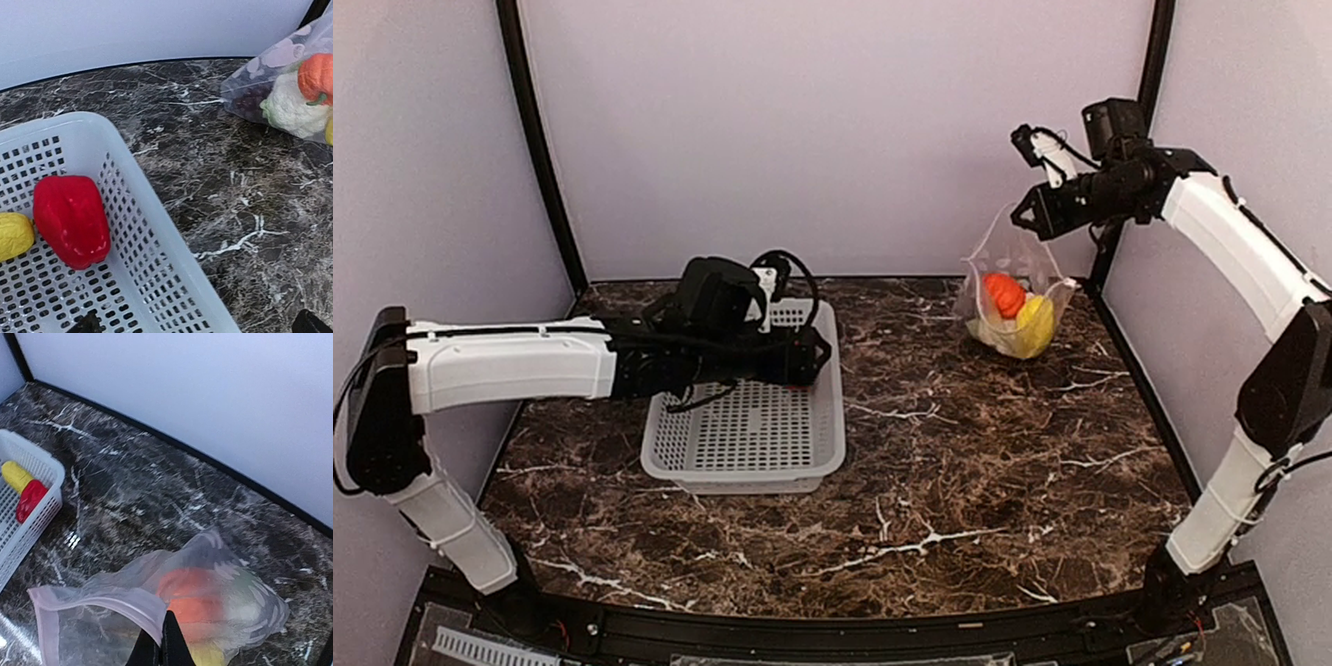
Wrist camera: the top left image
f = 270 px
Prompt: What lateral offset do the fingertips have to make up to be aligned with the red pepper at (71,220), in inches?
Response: 4.3 inches left

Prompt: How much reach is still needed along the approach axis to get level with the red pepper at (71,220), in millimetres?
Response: 125 millimetres

